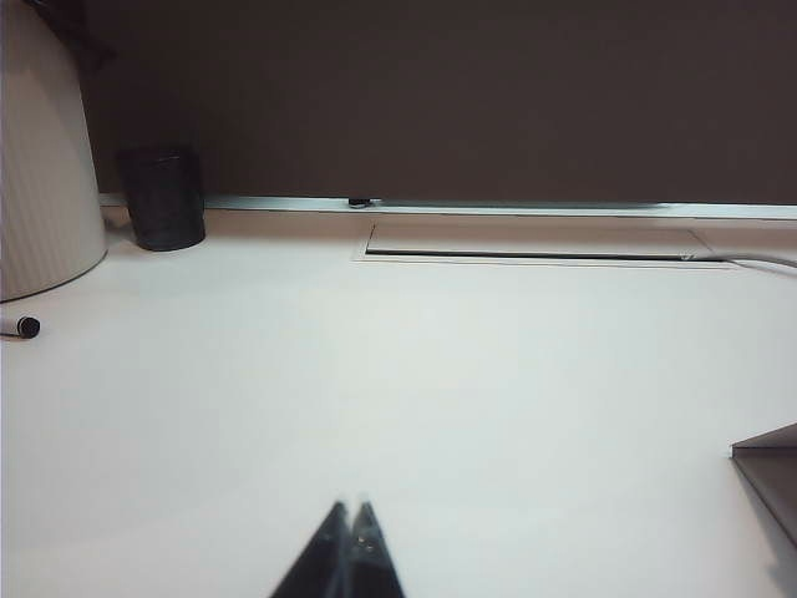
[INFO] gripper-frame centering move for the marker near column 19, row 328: left: 29.3 cm, then down: 15.1 cm
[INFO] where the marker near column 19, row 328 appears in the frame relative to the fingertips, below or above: above
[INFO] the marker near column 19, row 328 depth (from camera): 43.6 cm
